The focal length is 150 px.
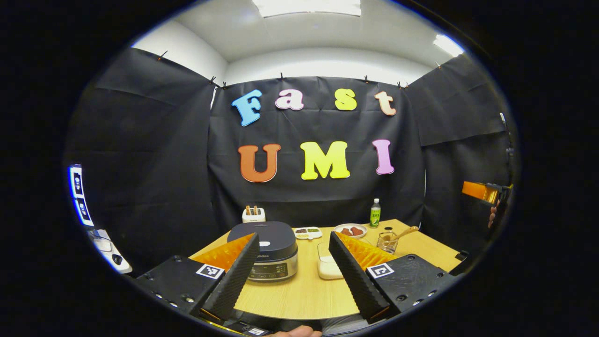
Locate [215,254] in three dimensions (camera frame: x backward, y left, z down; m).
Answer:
(-0.086, 0.066, 0.077)

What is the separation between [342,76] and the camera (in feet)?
3.672

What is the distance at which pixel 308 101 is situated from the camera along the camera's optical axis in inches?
42.91

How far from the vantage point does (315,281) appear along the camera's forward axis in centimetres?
34.2

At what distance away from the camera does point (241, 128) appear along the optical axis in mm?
1067

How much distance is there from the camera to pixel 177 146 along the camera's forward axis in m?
0.732

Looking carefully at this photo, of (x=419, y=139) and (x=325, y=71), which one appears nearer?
(x=419, y=139)

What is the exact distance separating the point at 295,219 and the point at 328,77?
1.383 metres

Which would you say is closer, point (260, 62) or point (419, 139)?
point (419, 139)

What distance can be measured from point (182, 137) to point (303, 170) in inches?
35.76

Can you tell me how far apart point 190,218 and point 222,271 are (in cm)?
100.9

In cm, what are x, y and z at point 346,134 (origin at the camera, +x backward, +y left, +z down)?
(-105.7, -36.6, -30.2)

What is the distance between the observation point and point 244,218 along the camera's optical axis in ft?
2.199

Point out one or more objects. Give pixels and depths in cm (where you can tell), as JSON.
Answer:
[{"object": "rice cooker", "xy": [269, 245], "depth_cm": 32.8}, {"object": "wooden spoon", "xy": [405, 232]}]

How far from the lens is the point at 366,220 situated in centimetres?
97.8

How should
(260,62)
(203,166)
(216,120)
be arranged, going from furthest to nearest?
(260,62) > (216,120) > (203,166)

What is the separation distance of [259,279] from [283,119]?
1.105m

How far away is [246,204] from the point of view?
98.7 cm
